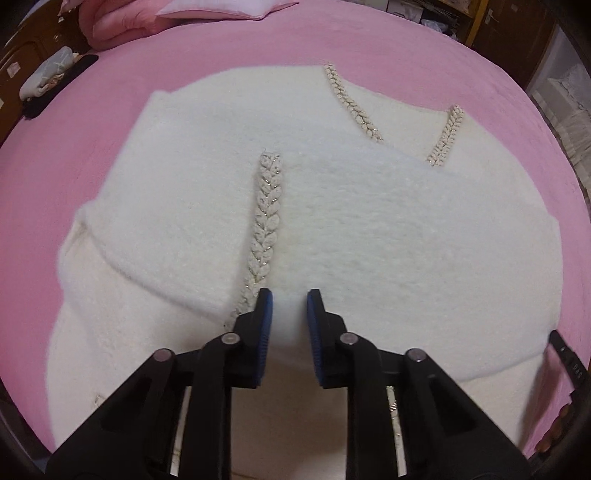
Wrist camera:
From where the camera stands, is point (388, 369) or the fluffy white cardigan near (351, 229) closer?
point (388, 369)
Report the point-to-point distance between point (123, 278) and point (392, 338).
212 mm
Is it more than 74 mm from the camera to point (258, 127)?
yes
